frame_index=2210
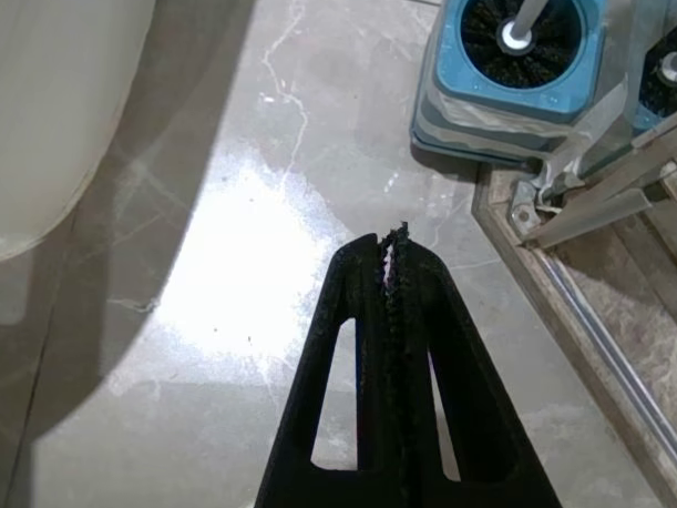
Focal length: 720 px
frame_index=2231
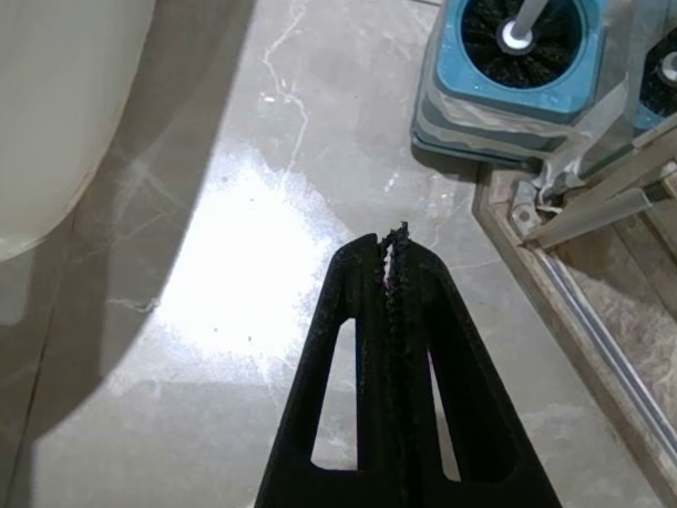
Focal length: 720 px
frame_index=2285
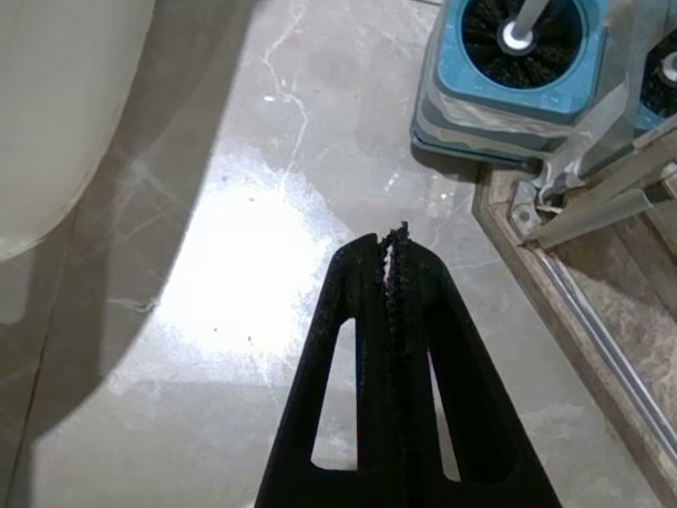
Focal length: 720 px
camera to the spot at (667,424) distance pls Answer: About 54.6 cm
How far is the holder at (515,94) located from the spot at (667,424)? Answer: About 28.0 cm
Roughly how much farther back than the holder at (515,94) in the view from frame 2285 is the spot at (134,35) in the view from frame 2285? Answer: About 11.7 cm
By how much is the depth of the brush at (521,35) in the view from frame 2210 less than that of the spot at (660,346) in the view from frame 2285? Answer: 9.1 cm
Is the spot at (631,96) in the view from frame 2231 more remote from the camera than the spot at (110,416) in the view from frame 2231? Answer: No
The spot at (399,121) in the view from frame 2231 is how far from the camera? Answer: About 61.5 cm
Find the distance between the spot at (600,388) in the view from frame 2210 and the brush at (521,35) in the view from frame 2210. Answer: About 27.7 cm
